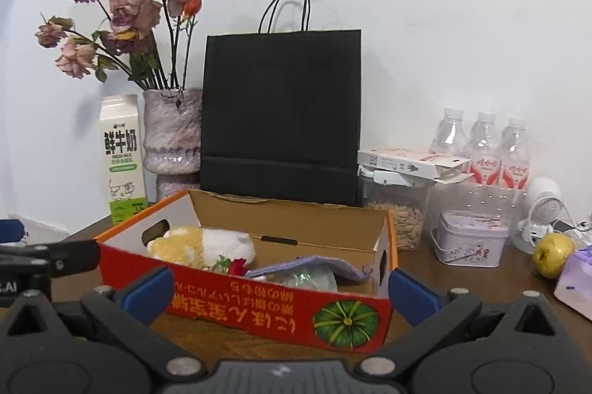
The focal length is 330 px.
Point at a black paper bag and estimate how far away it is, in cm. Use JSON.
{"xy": [280, 96], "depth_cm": 46.8}
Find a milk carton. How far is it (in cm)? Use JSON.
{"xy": [120, 129], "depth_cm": 50.8}
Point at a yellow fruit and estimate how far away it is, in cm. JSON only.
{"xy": [554, 249], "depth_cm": 34.7}
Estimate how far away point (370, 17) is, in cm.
49.5
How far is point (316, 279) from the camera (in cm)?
31.3
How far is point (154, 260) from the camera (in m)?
0.305
